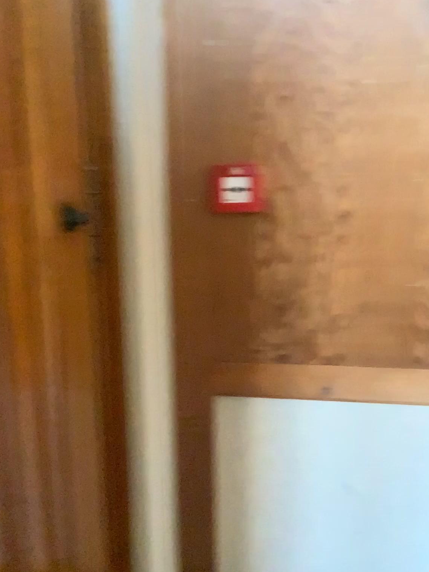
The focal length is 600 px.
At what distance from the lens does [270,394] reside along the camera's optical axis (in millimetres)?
1794

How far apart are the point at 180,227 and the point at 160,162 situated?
0.21 meters

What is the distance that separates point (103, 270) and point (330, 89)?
76 cm

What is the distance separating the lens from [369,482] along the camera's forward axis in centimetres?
182

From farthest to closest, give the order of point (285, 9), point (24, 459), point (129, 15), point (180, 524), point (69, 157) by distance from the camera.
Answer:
1. point (180, 524)
2. point (285, 9)
3. point (129, 15)
4. point (69, 157)
5. point (24, 459)

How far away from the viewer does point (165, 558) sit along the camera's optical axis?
186 centimetres

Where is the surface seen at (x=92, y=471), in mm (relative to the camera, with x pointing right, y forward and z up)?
(-284, 1406, -430)

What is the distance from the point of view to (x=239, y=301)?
68.5 inches

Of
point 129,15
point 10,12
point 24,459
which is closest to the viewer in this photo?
point 10,12

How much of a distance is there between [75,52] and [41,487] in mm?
904

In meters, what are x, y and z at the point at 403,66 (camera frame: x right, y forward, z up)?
(0.49, 1.55, 0.57)

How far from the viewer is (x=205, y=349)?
5.86ft

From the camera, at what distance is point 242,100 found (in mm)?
1624

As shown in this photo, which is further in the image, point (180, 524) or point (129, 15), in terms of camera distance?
point (180, 524)

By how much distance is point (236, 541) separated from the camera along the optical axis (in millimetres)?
1930

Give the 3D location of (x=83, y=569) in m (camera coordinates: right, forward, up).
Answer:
(-0.30, 1.37, -0.64)

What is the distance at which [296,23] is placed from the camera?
61.5 inches

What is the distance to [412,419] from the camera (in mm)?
1764

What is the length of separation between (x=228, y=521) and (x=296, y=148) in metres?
1.17

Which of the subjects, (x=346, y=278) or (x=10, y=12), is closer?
(x=10, y=12)

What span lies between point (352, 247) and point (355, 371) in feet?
1.18

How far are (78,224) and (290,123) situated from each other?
26.1 inches
